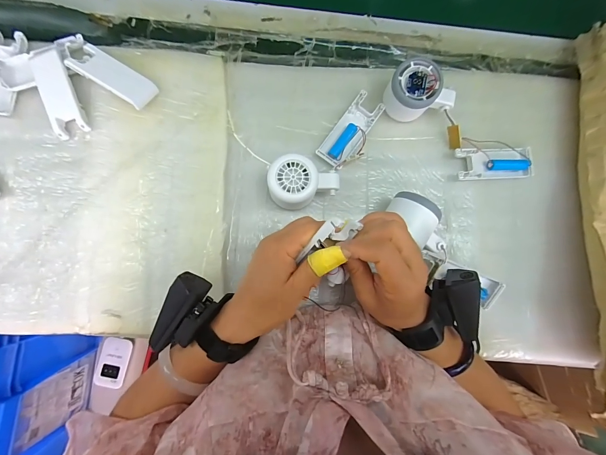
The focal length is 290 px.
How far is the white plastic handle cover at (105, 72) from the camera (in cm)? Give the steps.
Edges: (69, 54), (149, 102)
Physical size ≈ 11.5 cm
Size in pixels = √((149 − 69)² + (102 − 54)²) = 93 px
Distance from the camera = focal length × physical size / size in pixels = 290 × 11.5 / 93 = 35.9 cm
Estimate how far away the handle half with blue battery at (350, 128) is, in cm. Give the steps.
Edges: (382, 103), (334, 167)
Physical size ≈ 10.4 cm
Size in pixels = √((382 − 334)² + (167 − 103)²) = 80 px
Distance from the camera = focal length × physical size / size in pixels = 290 × 10.4 / 80 = 37.7 cm
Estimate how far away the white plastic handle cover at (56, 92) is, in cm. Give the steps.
Edges: (34, 50), (69, 138)
Physical size ≈ 11.5 cm
Size in pixels = √((69 − 34)² + (138 − 50)²) = 95 px
Distance from the camera = focal length × physical size / size in pixels = 290 × 11.5 / 95 = 35.1 cm
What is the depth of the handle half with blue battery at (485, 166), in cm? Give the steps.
Edges: (455, 156), (530, 153)
Physical size ≈ 9.8 cm
Size in pixels = √((530 − 455)² + (156 − 153)²) = 75 px
Distance from the camera = focal length × physical size / size in pixels = 290 × 9.8 / 75 = 37.9 cm
